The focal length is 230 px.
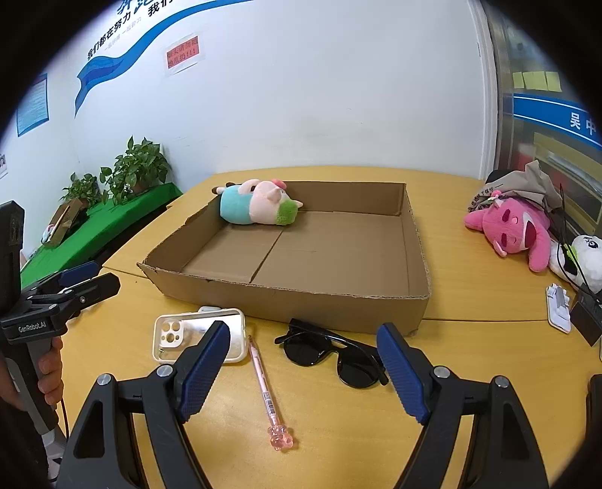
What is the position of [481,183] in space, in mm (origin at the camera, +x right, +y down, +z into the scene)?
(739, -316, 709)

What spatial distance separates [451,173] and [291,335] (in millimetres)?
969

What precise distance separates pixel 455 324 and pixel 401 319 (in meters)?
0.108

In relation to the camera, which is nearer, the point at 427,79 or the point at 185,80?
the point at 427,79

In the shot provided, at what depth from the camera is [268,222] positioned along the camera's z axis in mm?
498

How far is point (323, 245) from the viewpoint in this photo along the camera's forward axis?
443 millimetres

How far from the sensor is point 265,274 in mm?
390

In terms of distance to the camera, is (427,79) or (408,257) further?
(427,79)

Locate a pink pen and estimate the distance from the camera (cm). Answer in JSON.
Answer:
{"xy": [265, 388], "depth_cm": 22.8}

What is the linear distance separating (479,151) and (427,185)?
39.2 cm

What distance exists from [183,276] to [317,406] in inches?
9.38

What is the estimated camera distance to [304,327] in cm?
28.1

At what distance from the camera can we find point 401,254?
0.396m

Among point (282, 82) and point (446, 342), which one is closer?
point (446, 342)

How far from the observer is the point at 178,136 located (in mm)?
1004

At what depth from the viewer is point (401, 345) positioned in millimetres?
89

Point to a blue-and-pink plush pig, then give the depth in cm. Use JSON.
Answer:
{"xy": [260, 203], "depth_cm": 47.2}

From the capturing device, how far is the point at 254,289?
263 mm

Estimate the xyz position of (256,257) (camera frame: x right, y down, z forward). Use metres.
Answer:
(-0.088, -0.005, 0.432)

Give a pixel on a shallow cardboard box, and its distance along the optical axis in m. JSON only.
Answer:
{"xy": [339, 305], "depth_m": 0.246}

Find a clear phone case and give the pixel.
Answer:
(198, 335)

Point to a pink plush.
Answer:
(516, 230)
